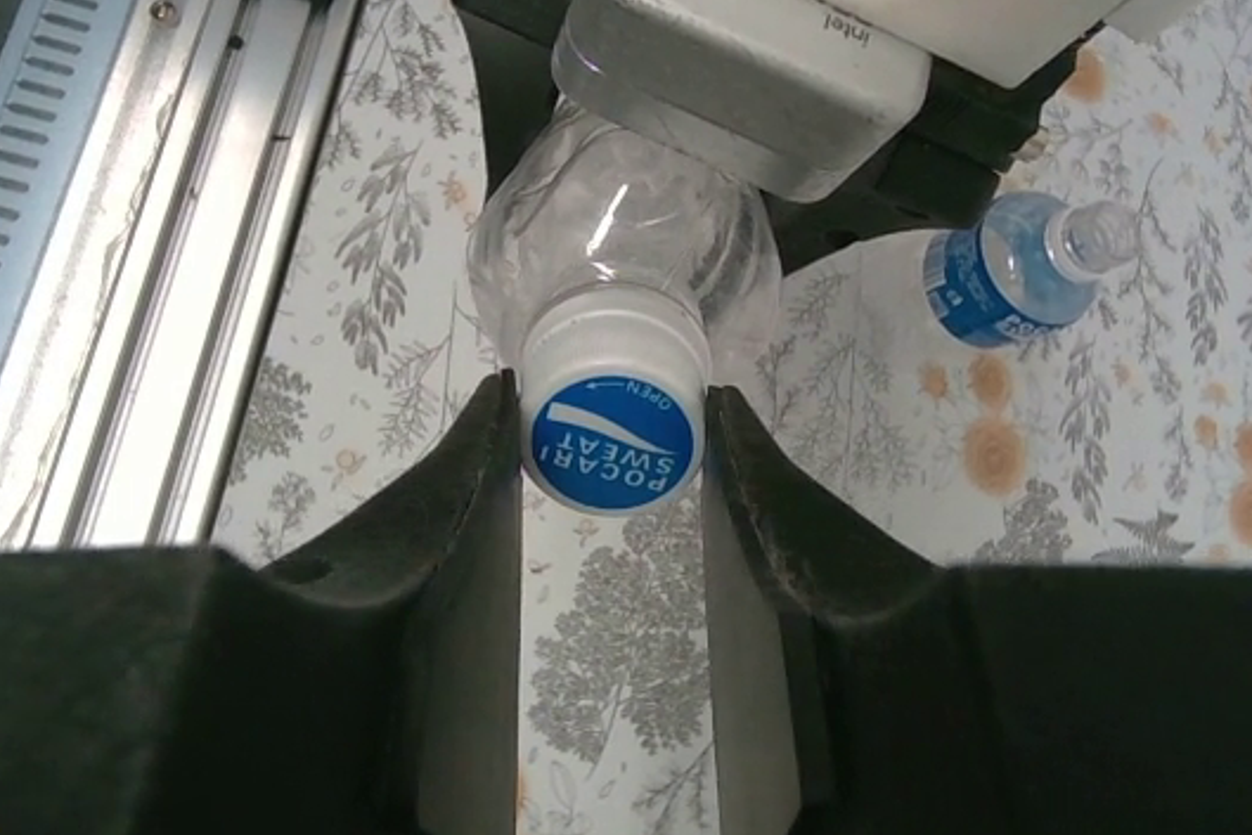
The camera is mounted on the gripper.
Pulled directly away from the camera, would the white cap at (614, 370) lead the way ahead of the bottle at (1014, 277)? no
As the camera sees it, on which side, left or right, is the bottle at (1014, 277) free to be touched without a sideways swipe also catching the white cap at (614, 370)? right
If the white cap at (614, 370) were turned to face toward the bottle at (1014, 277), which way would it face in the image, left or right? right
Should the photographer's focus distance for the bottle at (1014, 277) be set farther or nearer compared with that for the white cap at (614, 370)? farther
